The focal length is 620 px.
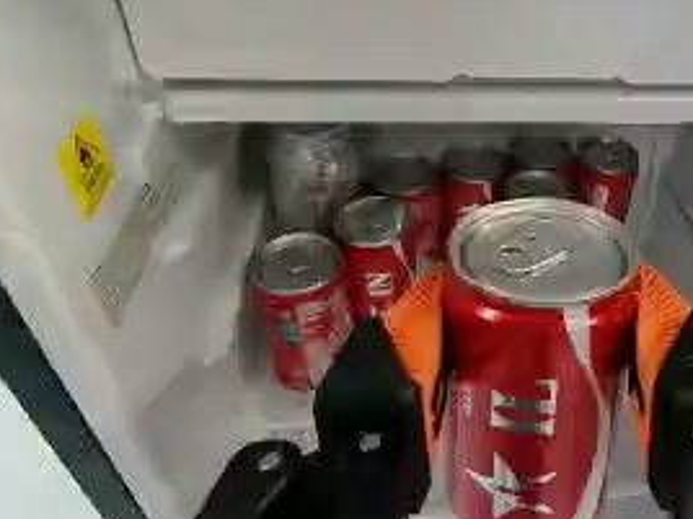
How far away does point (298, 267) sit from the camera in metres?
0.42

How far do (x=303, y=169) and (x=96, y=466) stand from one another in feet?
0.66

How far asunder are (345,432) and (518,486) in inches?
3.23

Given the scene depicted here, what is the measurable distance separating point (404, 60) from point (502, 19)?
4.5 centimetres

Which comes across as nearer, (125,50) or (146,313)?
(125,50)

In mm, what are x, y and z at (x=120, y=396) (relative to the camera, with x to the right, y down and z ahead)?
(-86, 54, 296)

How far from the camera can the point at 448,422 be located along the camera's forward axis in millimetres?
199

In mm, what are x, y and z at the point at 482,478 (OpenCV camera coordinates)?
(42, 68, 195)

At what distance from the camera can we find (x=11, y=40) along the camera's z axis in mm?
213

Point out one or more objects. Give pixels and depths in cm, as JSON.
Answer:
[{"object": "red drink can", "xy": [526, 450], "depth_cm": 18.1}]

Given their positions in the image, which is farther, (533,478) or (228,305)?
(228,305)

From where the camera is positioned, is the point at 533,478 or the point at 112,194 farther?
the point at 112,194

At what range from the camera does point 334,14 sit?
246 millimetres

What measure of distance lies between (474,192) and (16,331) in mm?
292

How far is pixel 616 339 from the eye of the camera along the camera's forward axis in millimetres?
162

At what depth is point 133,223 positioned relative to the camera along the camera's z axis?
30.1 centimetres

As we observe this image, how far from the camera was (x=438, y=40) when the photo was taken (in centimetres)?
25.1

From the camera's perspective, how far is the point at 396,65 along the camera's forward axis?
0.861 ft
